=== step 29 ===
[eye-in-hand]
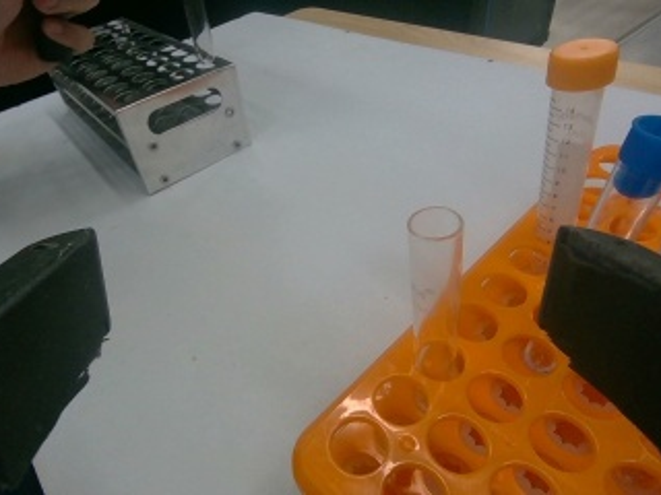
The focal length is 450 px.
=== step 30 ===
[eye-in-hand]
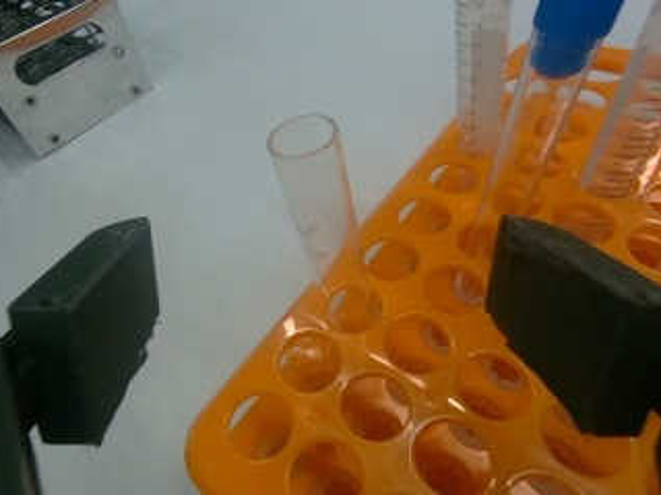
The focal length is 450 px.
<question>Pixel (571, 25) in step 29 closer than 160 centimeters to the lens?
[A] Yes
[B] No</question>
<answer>[B] No</answer>
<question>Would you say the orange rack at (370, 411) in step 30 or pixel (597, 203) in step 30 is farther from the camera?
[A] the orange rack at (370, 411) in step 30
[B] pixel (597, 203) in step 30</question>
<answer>[B] pixel (597, 203) in step 30</answer>
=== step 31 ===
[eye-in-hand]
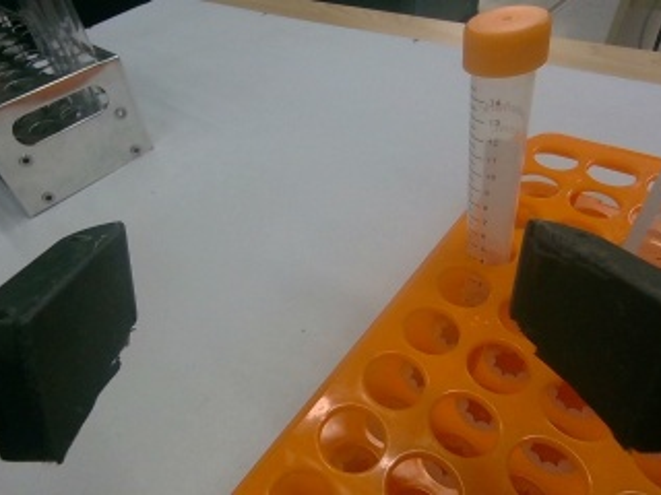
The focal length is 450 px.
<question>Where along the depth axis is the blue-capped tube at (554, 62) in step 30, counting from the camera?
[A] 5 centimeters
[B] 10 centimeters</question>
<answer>[B] 10 centimeters</answer>
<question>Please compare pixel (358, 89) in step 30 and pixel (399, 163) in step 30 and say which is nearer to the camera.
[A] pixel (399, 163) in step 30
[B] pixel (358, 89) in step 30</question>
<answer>[A] pixel (399, 163) in step 30</answer>
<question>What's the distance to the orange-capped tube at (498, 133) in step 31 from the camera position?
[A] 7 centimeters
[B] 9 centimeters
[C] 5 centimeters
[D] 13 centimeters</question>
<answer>[D] 13 centimeters</answer>
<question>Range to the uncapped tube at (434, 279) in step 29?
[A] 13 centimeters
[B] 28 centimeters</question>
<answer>[A] 13 centimeters</answer>
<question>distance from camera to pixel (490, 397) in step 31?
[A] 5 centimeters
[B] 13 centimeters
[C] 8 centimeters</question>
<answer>[B] 13 centimeters</answer>
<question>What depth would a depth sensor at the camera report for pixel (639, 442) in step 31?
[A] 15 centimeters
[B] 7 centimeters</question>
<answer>[B] 7 centimeters</answer>
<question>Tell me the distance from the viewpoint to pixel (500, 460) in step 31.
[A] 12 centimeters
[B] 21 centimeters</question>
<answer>[A] 12 centimeters</answer>
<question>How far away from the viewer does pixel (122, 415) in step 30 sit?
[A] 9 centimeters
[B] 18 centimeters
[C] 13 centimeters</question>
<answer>[B] 18 centimeters</answer>
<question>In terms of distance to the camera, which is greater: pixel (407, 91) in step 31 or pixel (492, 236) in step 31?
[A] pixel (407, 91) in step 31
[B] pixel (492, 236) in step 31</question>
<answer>[A] pixel (407, 91) in step 31</answer>
